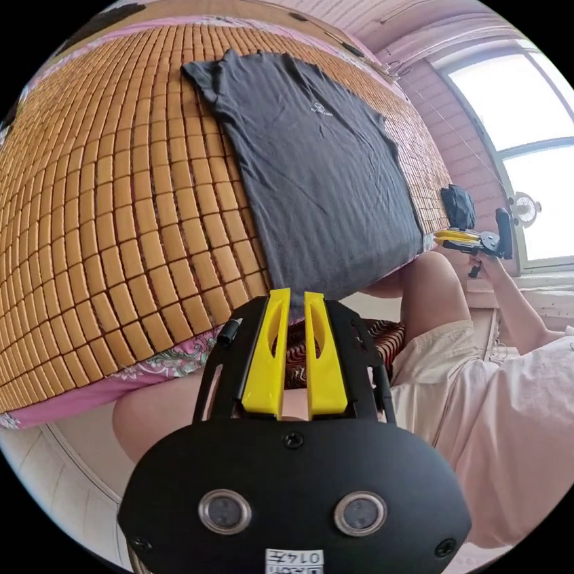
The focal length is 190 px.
So how far away from us is the point at <273, 399> in this picture? Tell me briefly.

Approximately 0.061 metres.

Find the depth of the point at <256, 138>. Tell me briefly.

Around 0.233 metres.

Camera distance of the point at <190, 328>? Answer in a sentence.

The point at <190, 328> sits about 0.191 metres away.

Work out how far the point at <190, 328> is from the point at <374, 252>. Tell me briefly.

Somewhere around 0.324 metres.

does the camera sit more than 0.4 metres from the point at <374, 252>

No

Say the depth of the point at <334, 351>. Answer in a sentence.

The depth is 0.078 metres.

